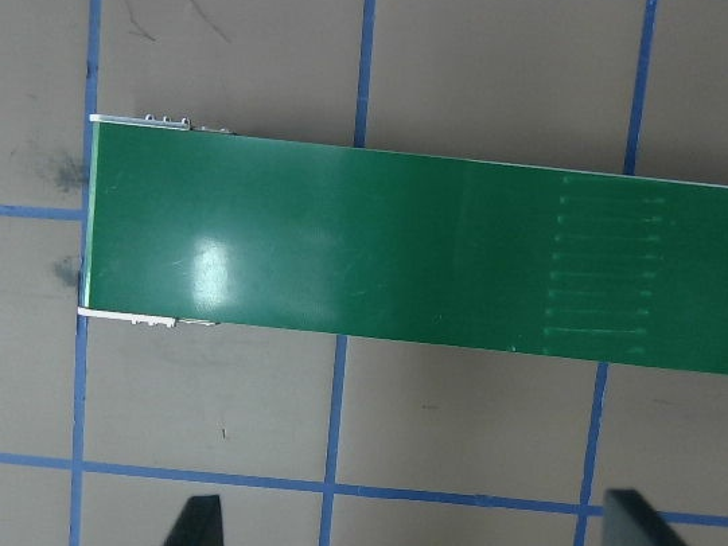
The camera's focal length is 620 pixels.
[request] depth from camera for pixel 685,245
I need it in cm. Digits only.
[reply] 49
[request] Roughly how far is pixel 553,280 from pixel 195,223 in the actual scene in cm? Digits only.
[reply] 29
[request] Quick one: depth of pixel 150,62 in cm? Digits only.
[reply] 55
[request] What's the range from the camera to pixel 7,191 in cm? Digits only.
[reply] 56
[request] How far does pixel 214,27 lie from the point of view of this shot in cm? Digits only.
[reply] 55
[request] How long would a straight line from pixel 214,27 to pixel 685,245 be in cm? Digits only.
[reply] 43
